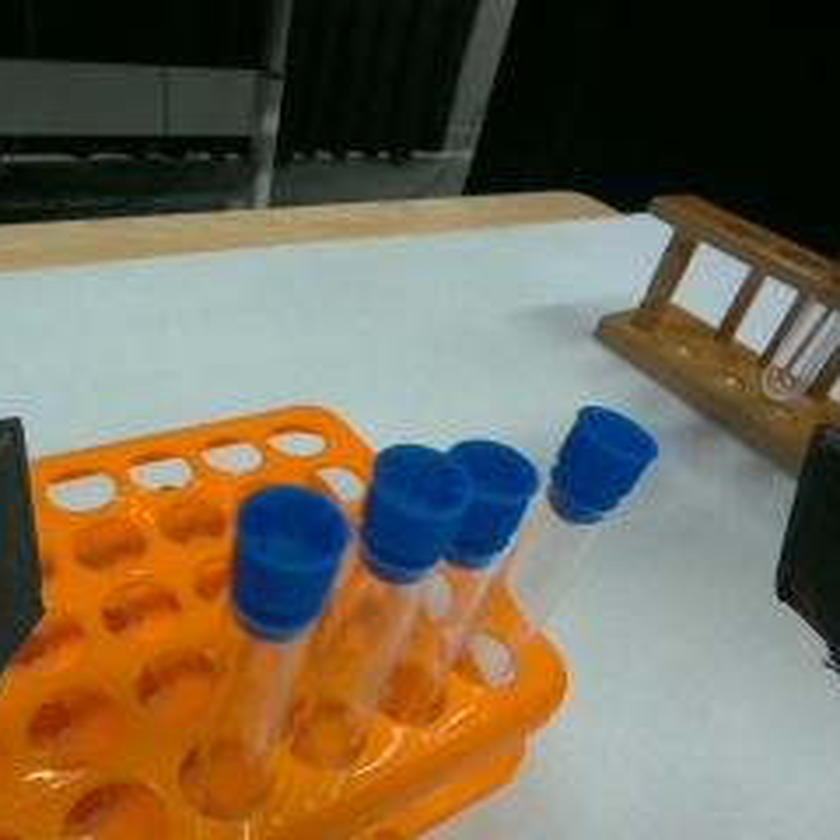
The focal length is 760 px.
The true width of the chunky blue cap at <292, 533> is 0.5 inches.
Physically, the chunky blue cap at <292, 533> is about 0.9 inches in length.
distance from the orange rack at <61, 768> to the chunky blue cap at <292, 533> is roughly 3.1 inches
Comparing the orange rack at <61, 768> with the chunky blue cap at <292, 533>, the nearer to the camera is the chunky blue cap.
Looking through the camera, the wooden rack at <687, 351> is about 16.5 inches away.
